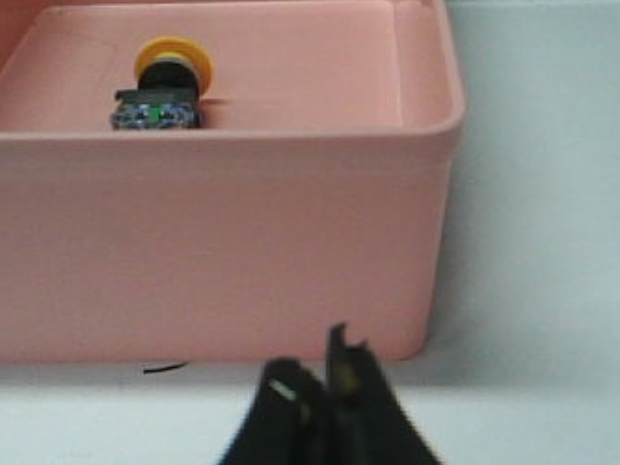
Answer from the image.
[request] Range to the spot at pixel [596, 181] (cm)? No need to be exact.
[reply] about 41cm
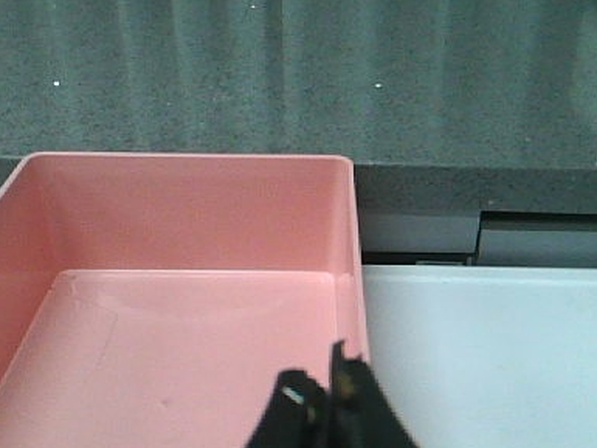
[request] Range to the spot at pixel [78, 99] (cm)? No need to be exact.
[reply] about 68cm
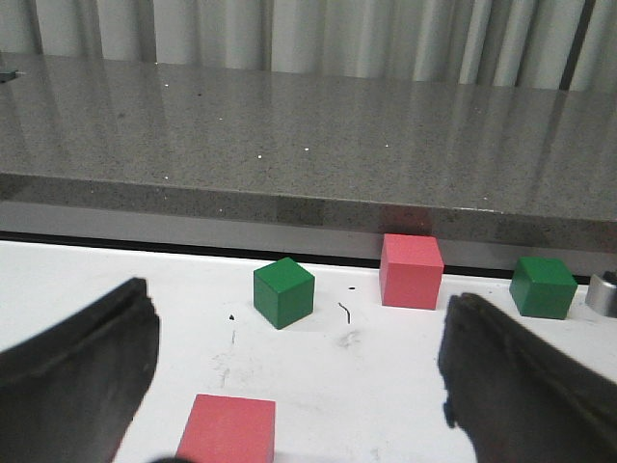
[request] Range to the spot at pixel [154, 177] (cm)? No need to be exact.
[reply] about 59cm
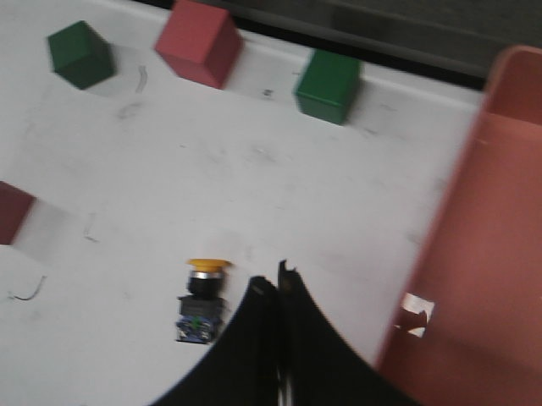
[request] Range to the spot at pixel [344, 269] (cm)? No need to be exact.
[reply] about 39cm
